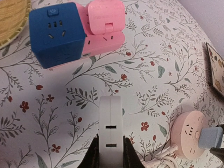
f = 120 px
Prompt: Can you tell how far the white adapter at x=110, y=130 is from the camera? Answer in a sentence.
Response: Seen from the camera, the white adapter at x=110, y=130 lies at a depth of 7.6 cm.

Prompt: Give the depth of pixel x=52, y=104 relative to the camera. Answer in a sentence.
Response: In camera coordinates, pixel x=52, y=104 has a depth of 16.2 cm.

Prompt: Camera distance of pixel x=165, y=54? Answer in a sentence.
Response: The estimated depth of pixel x=165, y=54 from the camera is 26.2 cm.

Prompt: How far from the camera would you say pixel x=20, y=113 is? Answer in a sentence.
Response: Judging by eye, pixel x=20, y=113 is 14.3 cm from the camera.

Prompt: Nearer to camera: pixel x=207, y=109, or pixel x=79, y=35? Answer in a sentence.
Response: Depth-wise, of pixel x=207, y=109 and pixel x=79, y=35, the nearer is pixel x=79, y=35.

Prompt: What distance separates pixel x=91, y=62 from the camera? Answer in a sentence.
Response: The camera sees pixel x=91, y=62 at a depth of 20.4 cm.

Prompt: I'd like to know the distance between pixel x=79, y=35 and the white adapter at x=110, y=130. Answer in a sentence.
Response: The distance separating pixel x=79, y=35 and the white adapter at x=110, y=130 is roughly 9.5 cm.

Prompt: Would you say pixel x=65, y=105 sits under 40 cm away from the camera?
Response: yes

